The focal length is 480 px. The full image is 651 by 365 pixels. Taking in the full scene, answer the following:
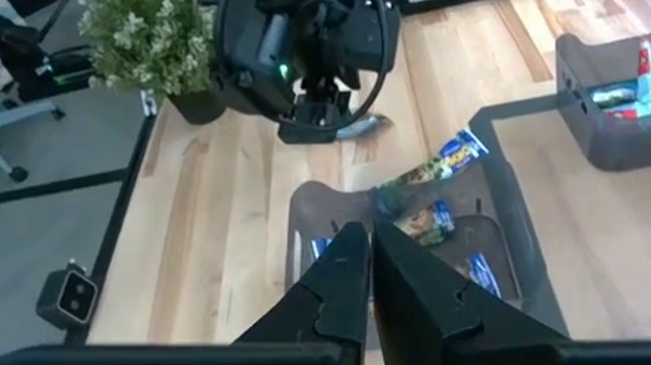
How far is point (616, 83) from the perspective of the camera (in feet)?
1.660

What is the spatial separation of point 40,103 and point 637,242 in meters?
2.526

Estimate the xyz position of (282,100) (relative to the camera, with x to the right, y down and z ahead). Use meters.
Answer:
(-0.034, -0.064, 0.374)

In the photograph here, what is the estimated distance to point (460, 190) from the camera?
48.8 cm

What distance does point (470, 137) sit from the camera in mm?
517

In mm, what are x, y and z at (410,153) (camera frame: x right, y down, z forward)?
(97, -33, 545)

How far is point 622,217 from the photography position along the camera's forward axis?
43.5 centimetres

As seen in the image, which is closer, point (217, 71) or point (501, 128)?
point (217, 71)

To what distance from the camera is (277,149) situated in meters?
0.603

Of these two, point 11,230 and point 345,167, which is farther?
point 11,230

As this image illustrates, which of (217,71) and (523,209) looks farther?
(523,209)

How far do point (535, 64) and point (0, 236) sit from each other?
6.609ft

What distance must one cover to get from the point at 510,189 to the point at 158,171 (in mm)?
432

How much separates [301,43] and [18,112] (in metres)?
2.353

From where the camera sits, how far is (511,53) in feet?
2.005

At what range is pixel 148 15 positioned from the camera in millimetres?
519

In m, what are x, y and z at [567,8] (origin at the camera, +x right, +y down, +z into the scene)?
(0.333, -0.240, 0.642)

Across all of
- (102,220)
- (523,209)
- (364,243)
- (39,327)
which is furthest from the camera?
(102,220)

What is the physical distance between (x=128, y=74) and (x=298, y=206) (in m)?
0.264

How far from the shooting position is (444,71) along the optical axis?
2.034 feet

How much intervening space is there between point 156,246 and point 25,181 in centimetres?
185.1

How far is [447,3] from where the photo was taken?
707 mm

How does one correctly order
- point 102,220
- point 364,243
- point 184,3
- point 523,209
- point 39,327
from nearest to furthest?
1. point 364,243
2. point 523,209
3. point 184,3
4. point 39,327
5. point 102,220
